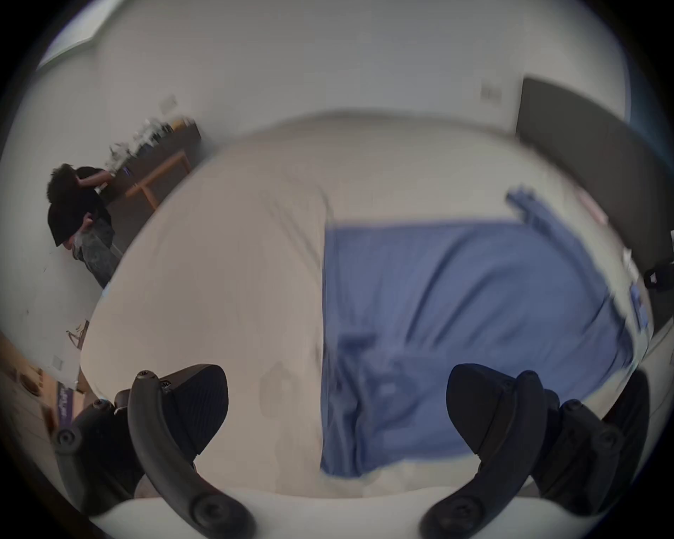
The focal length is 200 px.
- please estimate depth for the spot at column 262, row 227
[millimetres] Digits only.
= 392
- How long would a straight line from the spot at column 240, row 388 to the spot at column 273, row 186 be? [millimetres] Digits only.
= 485
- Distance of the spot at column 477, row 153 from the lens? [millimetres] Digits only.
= 601
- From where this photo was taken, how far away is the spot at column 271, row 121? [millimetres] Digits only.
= 1010
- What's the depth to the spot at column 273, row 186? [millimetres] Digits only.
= 505
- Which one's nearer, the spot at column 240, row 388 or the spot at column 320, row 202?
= spot at column 240, row 388
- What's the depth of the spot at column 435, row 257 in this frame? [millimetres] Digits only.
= 302
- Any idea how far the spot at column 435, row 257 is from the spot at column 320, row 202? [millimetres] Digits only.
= 263
